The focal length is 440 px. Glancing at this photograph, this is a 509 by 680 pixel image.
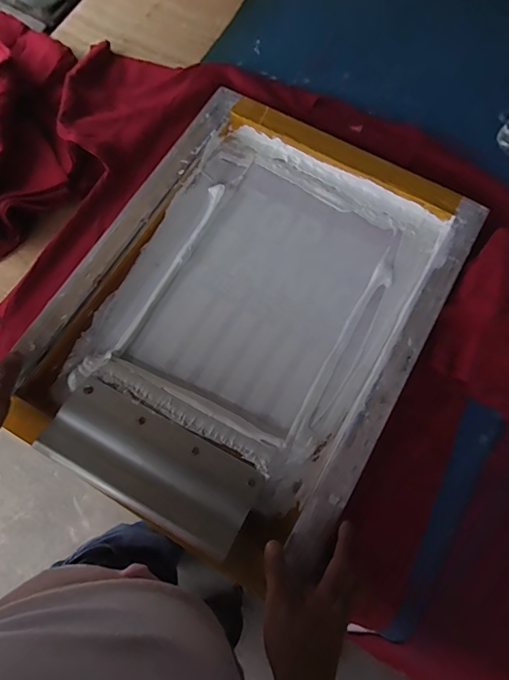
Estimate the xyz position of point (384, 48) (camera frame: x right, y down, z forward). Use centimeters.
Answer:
(23.8, -53.2, 81.9)

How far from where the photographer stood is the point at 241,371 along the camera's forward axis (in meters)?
0.588

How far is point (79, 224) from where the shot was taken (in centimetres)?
65.5

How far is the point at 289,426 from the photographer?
55.9 centimetres

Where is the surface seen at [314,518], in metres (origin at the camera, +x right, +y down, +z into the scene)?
(0.069, 0.207, 0.503)

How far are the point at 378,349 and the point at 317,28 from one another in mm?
628

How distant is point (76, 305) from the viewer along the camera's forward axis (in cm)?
59.0

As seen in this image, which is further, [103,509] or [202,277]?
[103,509]

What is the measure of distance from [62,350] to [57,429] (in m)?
0.124

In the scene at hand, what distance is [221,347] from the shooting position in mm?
599

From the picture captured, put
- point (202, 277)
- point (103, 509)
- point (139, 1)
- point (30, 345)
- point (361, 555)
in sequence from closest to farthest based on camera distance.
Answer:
point (361, 555), point (30, 345), point (202, 277), point (139, 1), point (103, 509)

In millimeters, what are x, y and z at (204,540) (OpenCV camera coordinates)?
(-55, 221, 473)

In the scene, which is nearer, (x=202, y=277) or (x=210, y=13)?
(x=202, y=277)

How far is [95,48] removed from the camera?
0.778 metres

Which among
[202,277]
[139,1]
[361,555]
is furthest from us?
[139,1]

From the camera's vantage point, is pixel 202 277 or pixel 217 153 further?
pixel 217 153

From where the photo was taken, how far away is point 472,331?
586mm

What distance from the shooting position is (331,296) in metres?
0.629

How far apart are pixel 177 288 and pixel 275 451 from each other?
0.882 feet

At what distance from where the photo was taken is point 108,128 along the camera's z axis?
70.3 centimetres

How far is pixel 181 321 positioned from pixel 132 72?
49.6 centimetres

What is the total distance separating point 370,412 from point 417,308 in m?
0.159

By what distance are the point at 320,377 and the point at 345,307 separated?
109mm
